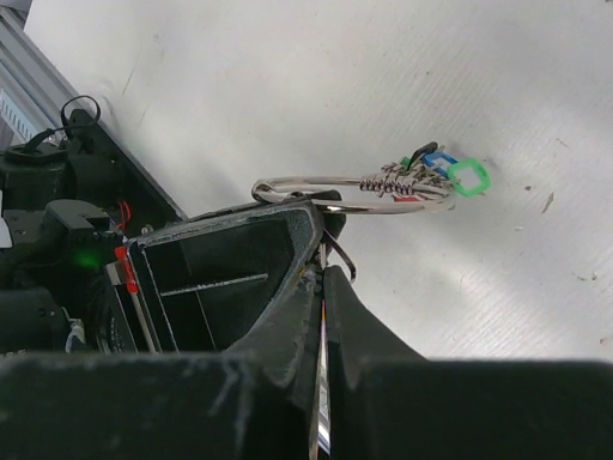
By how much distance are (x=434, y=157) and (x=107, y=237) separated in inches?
9.00

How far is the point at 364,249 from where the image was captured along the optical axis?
38.6cm

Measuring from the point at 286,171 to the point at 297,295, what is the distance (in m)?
0.31

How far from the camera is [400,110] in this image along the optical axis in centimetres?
35.4

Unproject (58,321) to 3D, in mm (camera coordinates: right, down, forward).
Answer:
(-132, 49, 254)

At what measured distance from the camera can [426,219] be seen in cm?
35.4

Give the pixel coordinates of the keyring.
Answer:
[303,183]

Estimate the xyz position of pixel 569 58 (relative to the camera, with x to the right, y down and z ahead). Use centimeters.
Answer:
(17.0, -11.1, 28.9)

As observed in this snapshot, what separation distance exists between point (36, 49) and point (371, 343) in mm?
673

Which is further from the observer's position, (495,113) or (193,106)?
(193,106)

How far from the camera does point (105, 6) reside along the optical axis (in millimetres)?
518

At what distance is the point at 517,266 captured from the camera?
1.061 feet

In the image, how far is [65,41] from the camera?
0.56 meters

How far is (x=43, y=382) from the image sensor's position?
0.112ft

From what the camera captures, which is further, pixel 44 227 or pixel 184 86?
pixel 184 86

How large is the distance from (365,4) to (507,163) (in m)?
0.17

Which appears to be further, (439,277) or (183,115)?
(183,115)

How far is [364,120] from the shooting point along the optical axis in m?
0.37
